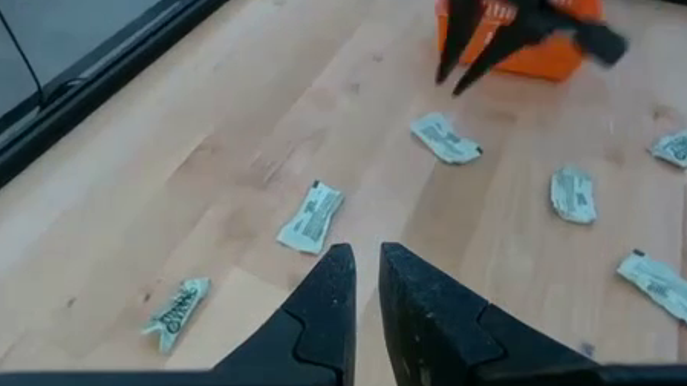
Input: From the camera, how far is the surface at (x=237, y=333)? (Unit: centimetres)
Output: 31.7
Input: From the camera, how far is the surface at (x=294, y=163)? (Unit: centimetres)
Output: 41.1
Input: From the camera, how far is the surface at (x=234, y=40)? (Unit: centimetres)
Output: 51.6
Input: From the camera, how far is the surface at (x=315, y=179)? (Unit: centimetres)
Output: 40.1
Input: From the camera, how far is the surface at (x=202, y=327)? (Unit: centimetres)
Output: 31.9
